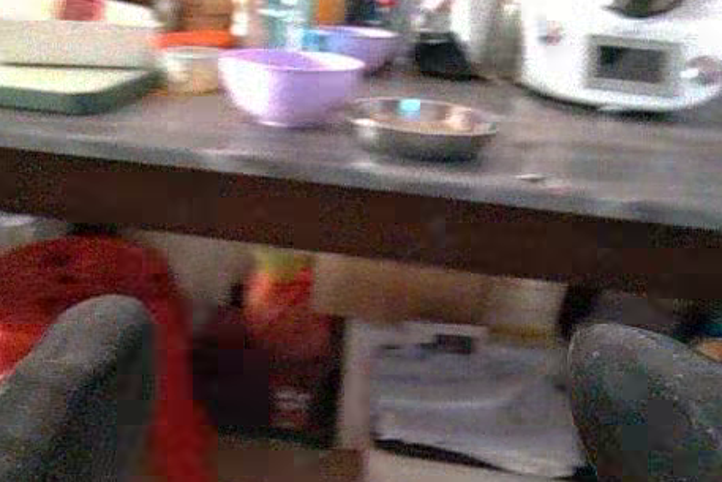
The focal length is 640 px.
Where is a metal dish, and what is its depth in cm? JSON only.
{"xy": [402, 136], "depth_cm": 56.4}
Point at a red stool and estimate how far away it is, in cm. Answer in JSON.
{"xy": [11, 297], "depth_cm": 81.7}
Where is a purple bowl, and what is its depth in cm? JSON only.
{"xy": [289, 89], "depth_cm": 60.1}
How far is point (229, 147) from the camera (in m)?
0.570
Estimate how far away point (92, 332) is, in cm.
8.4
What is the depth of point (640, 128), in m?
0.812
